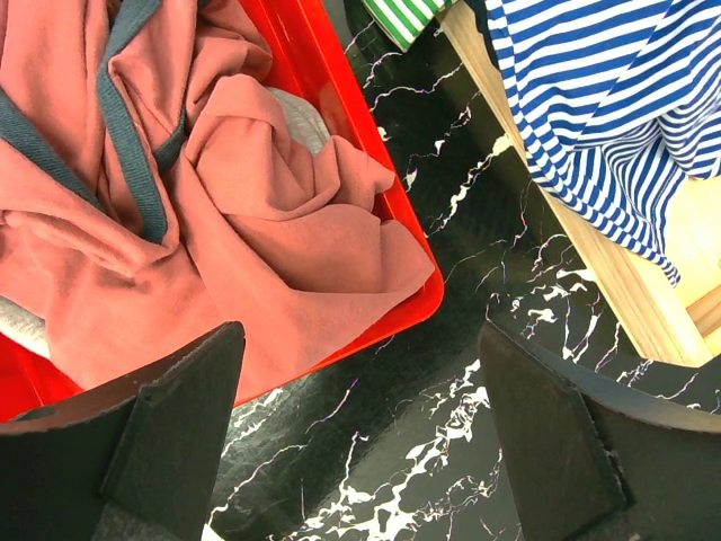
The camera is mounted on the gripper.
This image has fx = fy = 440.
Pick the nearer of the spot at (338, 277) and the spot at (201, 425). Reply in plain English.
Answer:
Between the spot at (338, 277) and the spot at (201, 425), the one more in the foreground is the spot at (201, 425).
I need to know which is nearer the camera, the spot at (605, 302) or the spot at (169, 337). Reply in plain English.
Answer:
Between the spot at (605, 302) and the spot at (169, 337), the one more in the foreground is the spot at (169, 337).
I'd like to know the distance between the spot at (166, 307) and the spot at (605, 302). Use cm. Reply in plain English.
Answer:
The real-world distance between the spot at (166, 307) and the spot at (605, 302) is approximately 31.7 cm.
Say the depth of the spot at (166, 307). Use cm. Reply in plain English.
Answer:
The spot at (166, 307) is at a depth of 22.6 cm.
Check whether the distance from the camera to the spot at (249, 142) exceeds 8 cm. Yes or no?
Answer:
yes
